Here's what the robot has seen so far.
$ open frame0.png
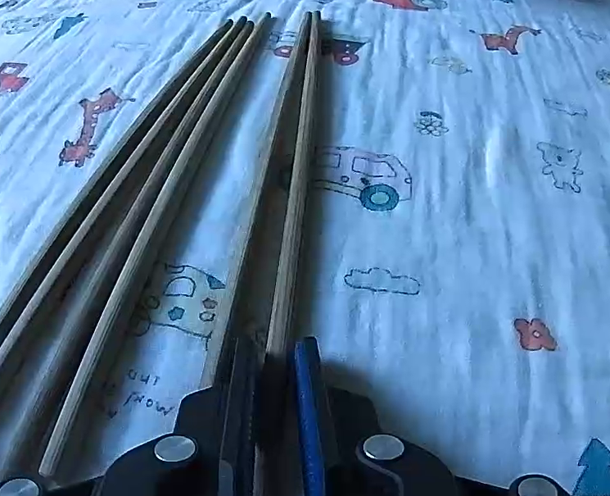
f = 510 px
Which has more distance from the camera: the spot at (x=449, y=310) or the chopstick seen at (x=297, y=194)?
the chopstick seen at (x=297, y=194)

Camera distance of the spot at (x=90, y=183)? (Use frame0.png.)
17.1 centimetres

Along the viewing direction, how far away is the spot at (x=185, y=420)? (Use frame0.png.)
9.0 centimetres

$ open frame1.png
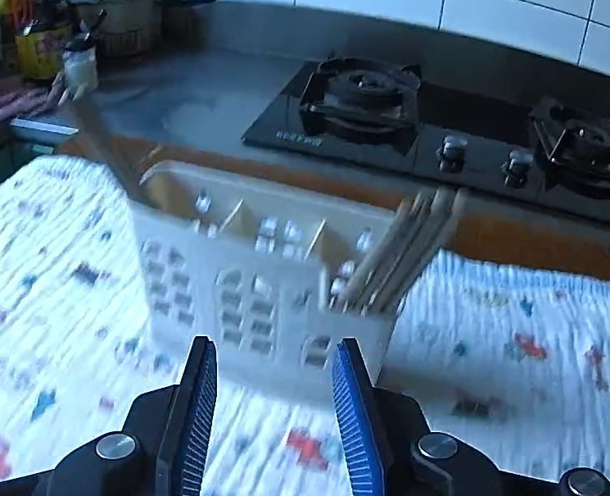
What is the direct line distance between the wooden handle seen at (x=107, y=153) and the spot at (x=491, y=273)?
40.9 centimetres

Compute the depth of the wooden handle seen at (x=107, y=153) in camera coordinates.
28.0 centimetres

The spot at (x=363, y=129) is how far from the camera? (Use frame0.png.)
19.0 centimetres

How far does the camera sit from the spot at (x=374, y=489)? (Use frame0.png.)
7.5 centimetres

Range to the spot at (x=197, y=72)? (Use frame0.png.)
21.4 centimetres

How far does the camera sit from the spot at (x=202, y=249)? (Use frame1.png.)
31.4 centimetres

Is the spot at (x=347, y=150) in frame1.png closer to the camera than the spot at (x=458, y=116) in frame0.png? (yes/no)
no

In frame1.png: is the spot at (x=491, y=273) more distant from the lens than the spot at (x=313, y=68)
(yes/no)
no

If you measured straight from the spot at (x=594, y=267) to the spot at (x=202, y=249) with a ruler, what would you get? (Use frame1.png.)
48.9 centimetres

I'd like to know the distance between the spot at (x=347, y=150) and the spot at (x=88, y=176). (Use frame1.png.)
37.9 centimetres

